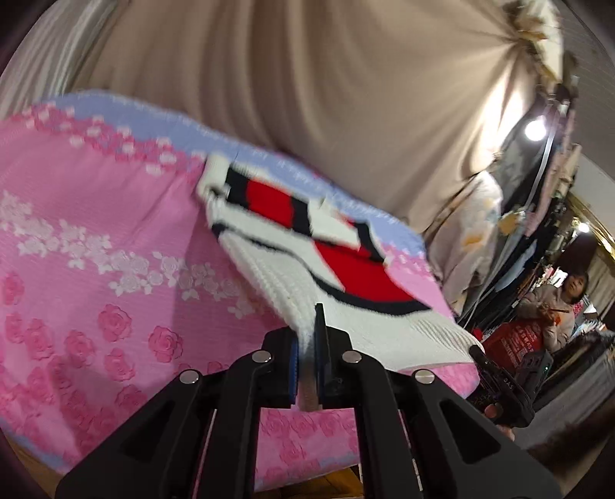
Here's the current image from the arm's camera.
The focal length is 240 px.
### Depth estimate for the spot at pixel x=495, y=207, please. Use cm. Format: JSON
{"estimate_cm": 75.8}

### What depth does the camera see the spot at pixel x=319, y=119 at? Use cm. Format: JSON
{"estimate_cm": 62.8}

### Is the spot at pixel x=296, y=77 or is the spot at pixel x=367, y=194 the farther one from the camera? Format: JSON
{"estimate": "spot at pixel x=367, y=194"}

### I'm trying to tell which is farther from the camera, the spot at pixel x=394, y=60 or the spot at pixel x=455, y=227. Format: JSON
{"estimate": "spot at pixel x=455, y=227"}

### Would you say the spot at pixel x=199, y=191 sits under 90 cm away from the camera? Format: JSON
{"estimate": true}

### Judging from the image, how far is the spot at pixel x=495, y=207 from the spot at pixel x=394, y=60? Use cm. Format: JSON
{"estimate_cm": 71.1}

### The spot at pixel x=296, y=77 is how far from the spot at pixel x=319, y=119? Use cm. Format: JSON
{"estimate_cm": 15.3}

